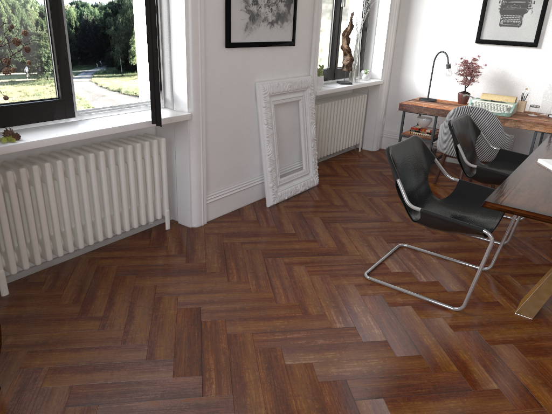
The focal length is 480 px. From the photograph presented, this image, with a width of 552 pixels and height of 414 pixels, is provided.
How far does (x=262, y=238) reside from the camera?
3.65 m

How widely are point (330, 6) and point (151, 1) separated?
2.96 meters

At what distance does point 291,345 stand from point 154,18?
1916 millimetres

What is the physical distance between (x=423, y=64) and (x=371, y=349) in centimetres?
435

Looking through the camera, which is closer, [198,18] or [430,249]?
[198,18]

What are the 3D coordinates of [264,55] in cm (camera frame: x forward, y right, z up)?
(393, -10, 134)

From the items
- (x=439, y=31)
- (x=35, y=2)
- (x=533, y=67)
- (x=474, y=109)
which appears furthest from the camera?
(x=439, y=31)

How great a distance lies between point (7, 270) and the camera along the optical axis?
2.81 m

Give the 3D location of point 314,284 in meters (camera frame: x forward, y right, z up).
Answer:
(3.05, 0.24, -0.43)

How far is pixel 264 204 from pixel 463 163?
1.72 metres

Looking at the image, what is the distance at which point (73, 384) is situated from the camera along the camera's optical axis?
2.15 m

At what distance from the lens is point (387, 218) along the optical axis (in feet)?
13.6

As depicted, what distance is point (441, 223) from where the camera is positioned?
272 cm

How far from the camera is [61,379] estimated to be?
7.16ft

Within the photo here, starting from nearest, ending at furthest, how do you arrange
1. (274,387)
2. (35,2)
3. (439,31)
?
(274,387)
(35,2)
(439,31)

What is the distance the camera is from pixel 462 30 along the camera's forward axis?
542 cm

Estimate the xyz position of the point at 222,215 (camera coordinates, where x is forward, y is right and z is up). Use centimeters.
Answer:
(403, -45, 2)

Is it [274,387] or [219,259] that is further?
[219,259]

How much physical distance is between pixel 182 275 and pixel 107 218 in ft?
2.19

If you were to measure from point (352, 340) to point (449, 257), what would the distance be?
1.34 m

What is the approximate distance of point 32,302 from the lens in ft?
8.98

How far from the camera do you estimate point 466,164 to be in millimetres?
3946

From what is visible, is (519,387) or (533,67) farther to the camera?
(533,67)
